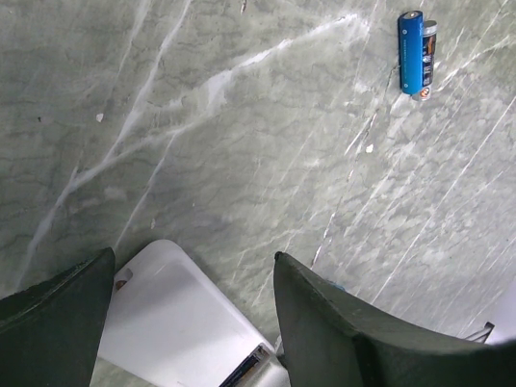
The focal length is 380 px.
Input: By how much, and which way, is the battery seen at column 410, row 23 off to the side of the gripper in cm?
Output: right: 10.6 cm
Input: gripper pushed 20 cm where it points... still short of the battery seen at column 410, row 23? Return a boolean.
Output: false
